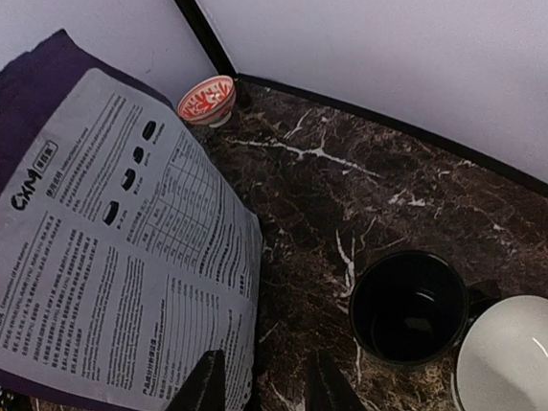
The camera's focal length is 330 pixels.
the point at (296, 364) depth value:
29.9cm
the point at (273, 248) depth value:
38.9cm
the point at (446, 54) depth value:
30.2cm
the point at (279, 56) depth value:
55.2cm
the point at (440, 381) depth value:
23.8cm
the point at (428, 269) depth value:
23.6cm
